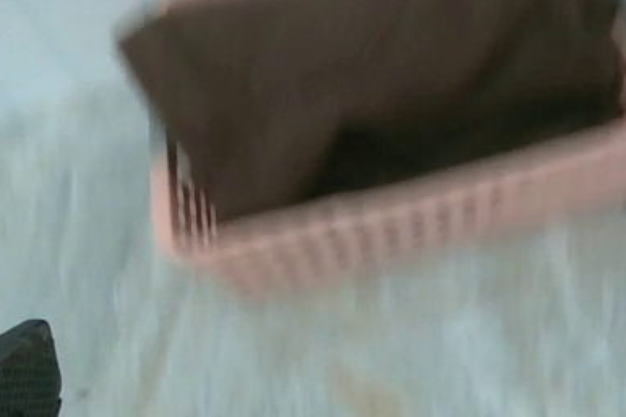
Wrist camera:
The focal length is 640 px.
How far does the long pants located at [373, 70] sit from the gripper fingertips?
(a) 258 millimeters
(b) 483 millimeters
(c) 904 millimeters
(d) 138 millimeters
a
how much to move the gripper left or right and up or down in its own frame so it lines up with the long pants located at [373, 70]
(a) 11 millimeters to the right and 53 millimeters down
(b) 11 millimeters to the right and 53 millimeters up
a
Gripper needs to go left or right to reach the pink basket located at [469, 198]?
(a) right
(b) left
a
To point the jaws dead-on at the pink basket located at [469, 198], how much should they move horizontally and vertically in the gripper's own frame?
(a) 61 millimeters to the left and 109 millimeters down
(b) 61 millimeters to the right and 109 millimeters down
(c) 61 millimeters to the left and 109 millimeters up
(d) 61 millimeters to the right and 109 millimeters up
b
